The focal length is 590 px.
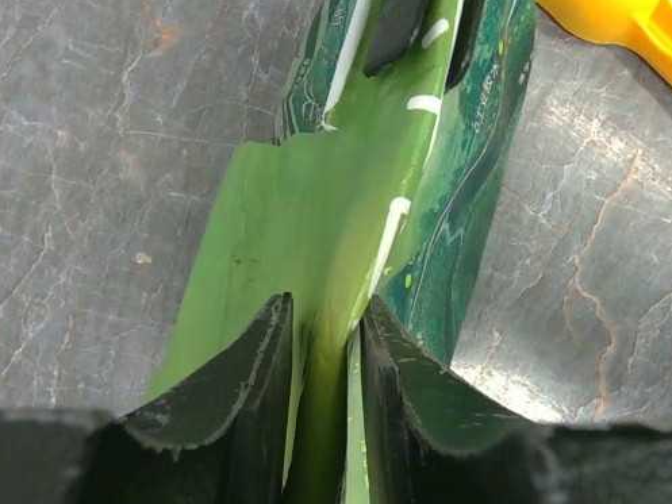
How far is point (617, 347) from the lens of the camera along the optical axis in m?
0.318

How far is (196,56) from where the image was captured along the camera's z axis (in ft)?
1.063

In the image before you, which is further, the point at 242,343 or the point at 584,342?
the point at 584,342

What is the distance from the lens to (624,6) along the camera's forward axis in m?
0.279

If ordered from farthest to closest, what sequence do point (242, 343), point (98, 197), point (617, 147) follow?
point (98, 197)
point (617, 147)
point (242, 343)

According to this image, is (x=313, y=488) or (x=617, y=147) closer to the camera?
(x=313, y=488)

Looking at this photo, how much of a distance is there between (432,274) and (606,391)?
0.172 meters

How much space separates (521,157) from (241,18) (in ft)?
0.566

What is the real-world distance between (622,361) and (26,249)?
342 millimetres

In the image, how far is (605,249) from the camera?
0.316 metres

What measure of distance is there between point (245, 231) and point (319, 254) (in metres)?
0.047

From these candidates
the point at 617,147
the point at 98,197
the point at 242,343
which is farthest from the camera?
the point at 98,197

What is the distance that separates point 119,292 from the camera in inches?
13.21

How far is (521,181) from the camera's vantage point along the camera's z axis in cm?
31.7

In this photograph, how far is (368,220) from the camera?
12.1 cm

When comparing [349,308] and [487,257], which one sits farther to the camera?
[487,257]

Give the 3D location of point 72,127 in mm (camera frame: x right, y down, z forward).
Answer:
(-151, -72, 331)

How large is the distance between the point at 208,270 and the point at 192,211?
156mm

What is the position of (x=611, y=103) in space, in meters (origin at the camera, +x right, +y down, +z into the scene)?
(0.148, -0.080, 0.311)

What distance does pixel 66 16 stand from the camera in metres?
0.328

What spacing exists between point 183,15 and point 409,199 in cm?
25.7

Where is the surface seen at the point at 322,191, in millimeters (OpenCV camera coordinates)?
(-3, -15, 140)

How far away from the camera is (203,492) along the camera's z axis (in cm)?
5.0
